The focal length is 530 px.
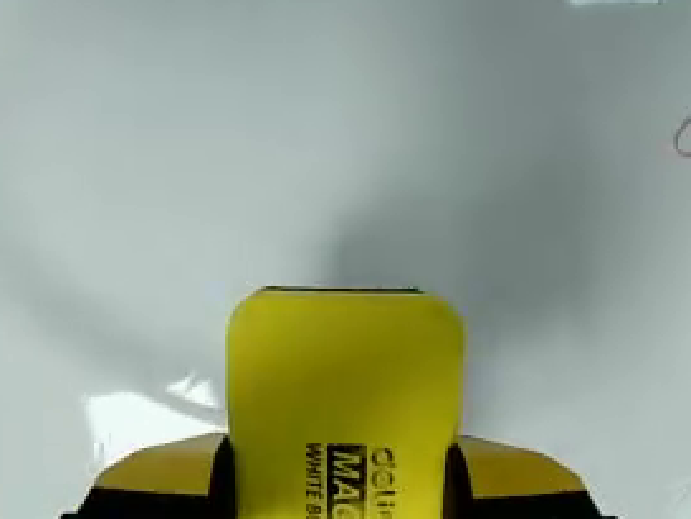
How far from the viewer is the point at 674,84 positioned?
0.640ft

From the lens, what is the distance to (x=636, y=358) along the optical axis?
192 mm

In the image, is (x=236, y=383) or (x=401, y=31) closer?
(x=236, y=383)

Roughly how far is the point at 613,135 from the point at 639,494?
0.508ft

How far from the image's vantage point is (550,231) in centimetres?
19.2

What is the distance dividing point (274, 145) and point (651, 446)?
0.199 metres

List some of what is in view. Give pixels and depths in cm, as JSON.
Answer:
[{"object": "yellow eraser", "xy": [345, 381], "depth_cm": 10.3}]

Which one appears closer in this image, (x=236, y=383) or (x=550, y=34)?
(x=236, y=383)

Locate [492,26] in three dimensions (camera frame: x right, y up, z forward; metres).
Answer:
(0.059, 0.092, 0.192)

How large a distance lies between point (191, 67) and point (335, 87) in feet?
0.184

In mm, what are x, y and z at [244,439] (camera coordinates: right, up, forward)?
(-20, -36, 101)

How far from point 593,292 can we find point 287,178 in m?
0.125

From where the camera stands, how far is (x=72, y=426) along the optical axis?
184 mm

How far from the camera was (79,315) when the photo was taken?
0.185m

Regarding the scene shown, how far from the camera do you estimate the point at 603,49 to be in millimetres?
194

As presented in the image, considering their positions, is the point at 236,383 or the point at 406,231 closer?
the point at 236,383

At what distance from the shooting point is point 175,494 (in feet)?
0.263

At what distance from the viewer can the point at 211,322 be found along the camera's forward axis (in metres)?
0.187
